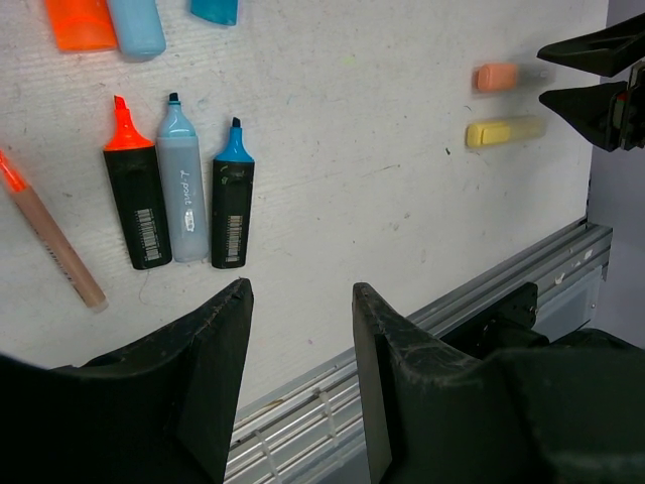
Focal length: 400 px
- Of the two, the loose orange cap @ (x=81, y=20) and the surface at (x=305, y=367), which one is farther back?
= surface at (x=305, y=367)
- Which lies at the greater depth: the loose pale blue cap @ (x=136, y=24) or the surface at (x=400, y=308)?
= surface at (x=400, y=308)
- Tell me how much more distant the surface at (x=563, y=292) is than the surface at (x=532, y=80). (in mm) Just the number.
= 164
